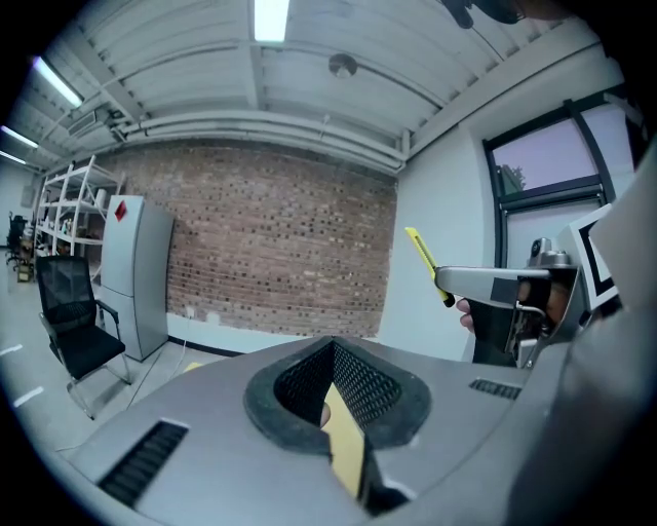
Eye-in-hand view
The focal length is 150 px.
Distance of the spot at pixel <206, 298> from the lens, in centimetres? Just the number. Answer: 135.6
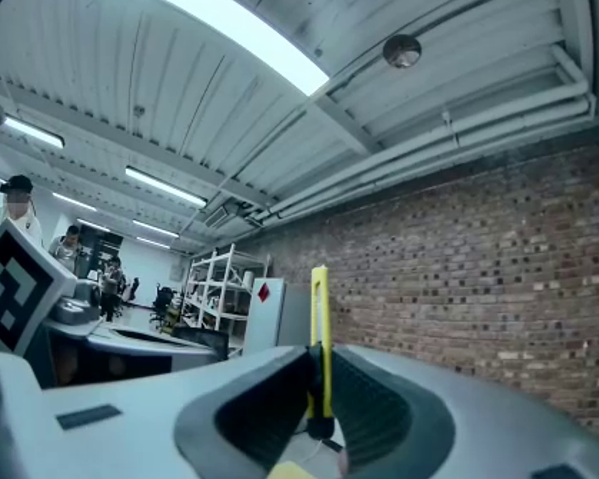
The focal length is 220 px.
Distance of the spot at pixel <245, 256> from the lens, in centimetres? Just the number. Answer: 296.4
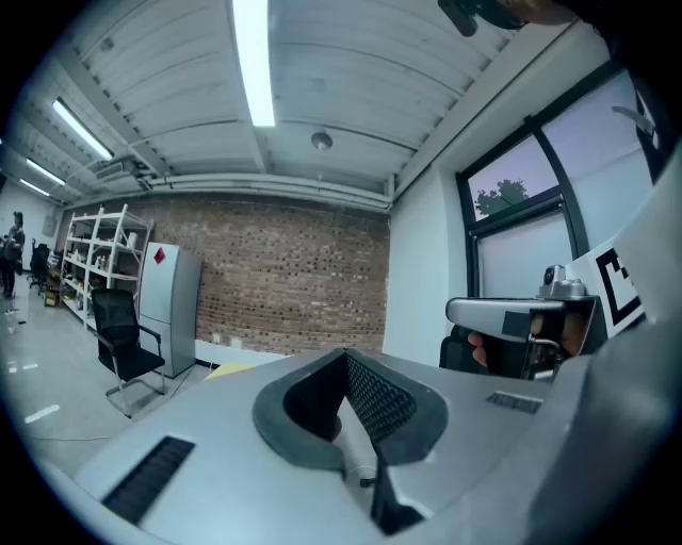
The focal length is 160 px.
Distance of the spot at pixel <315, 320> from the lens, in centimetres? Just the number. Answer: 197.1
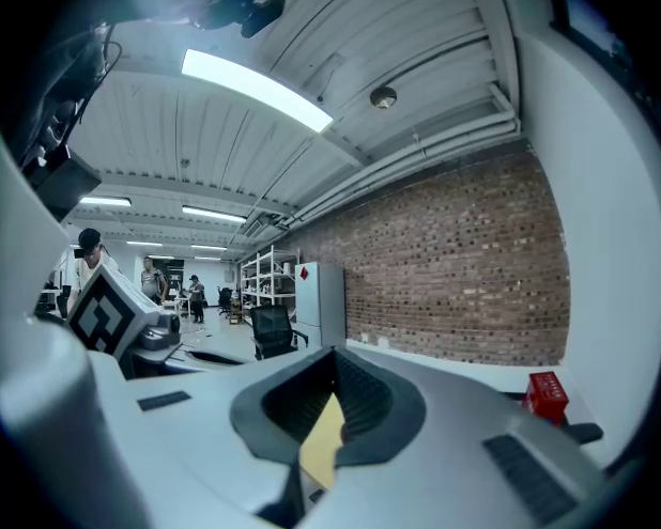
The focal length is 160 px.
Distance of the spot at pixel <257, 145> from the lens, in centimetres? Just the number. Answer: 156.4
